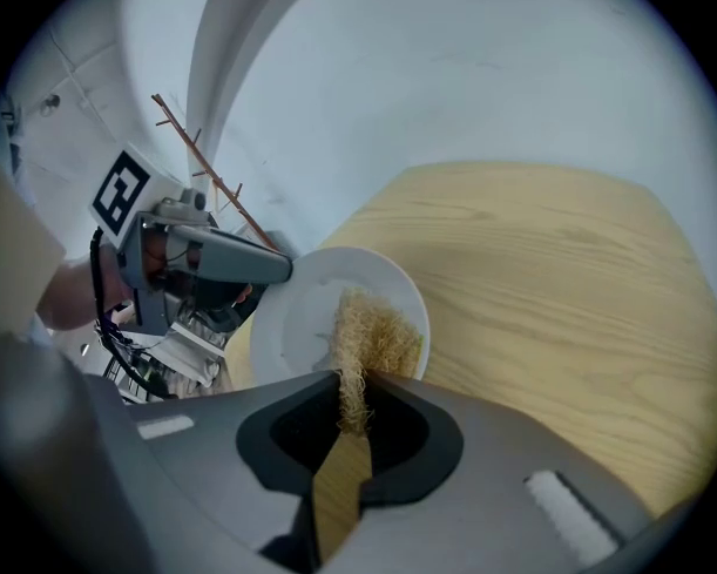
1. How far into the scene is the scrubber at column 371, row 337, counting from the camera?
11 cm.
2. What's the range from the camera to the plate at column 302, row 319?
16 cm.
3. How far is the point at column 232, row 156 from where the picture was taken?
81 cm.
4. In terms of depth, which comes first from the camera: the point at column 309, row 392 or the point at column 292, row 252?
The point at column 309, row 392.
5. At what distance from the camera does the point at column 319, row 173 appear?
62 cm.
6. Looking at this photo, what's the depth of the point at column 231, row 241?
12 cm.
